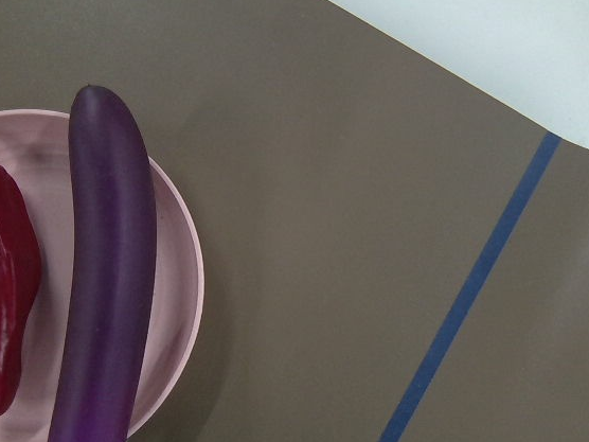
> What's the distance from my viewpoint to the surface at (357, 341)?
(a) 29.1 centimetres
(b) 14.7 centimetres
a
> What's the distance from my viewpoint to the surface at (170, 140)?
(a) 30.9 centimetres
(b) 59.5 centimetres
a
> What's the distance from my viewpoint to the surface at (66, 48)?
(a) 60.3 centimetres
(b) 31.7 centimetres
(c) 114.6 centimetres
b
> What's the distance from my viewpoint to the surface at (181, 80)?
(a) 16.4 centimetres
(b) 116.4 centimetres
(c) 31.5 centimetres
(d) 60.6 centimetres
c
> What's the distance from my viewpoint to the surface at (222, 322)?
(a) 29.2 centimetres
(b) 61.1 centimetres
a
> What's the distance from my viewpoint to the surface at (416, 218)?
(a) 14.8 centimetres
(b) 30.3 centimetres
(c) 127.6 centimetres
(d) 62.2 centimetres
b
